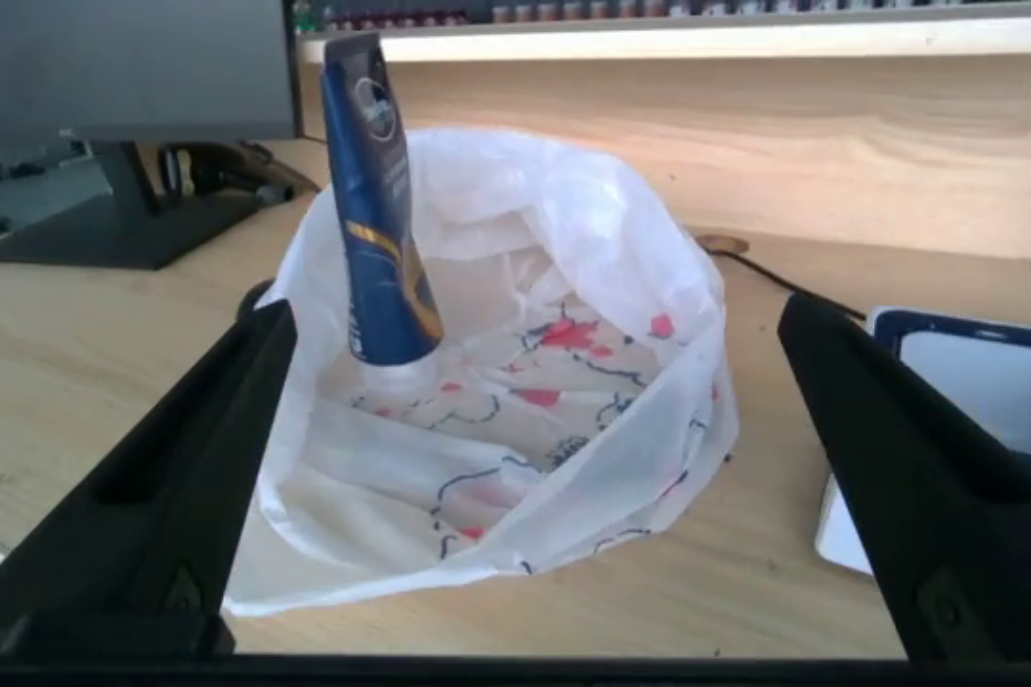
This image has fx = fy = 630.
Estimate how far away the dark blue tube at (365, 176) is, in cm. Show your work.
True span: about 17.3 cm
Endpoints: (339, 39), (401, 365)
Apparent span = sqrt((401 - 339)^2 + (365 - 39)^2) = 332 px
Distance from the camera = focal length * true span / apparent span = 630 * 17.3 / 332 = 32.8 cm
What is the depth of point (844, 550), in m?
0.255
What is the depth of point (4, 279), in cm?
61.3
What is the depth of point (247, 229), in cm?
66.6
